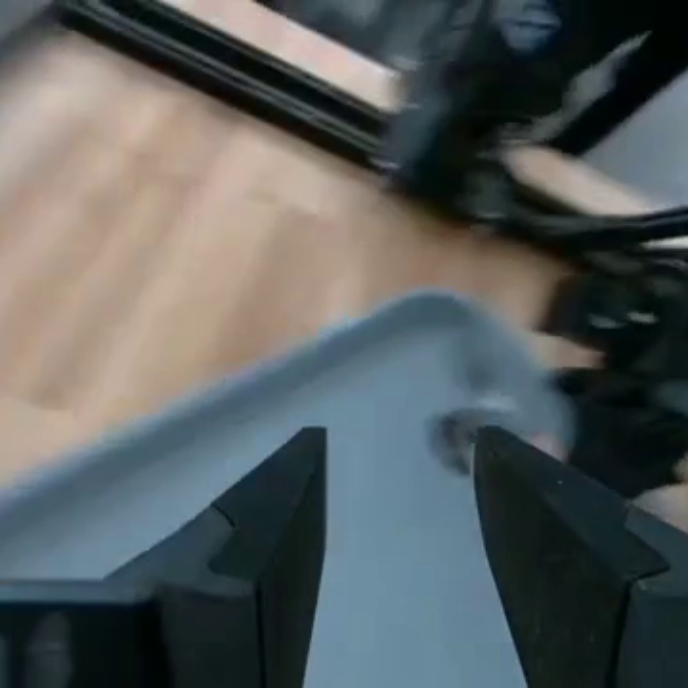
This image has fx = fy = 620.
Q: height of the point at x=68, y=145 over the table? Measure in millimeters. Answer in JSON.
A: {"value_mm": 0}
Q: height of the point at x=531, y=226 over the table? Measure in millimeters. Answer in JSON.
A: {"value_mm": 19}
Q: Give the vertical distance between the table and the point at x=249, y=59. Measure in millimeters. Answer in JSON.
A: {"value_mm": 17}
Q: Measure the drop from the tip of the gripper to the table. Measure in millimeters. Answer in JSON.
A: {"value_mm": 258}
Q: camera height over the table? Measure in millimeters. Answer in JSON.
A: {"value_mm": 349}
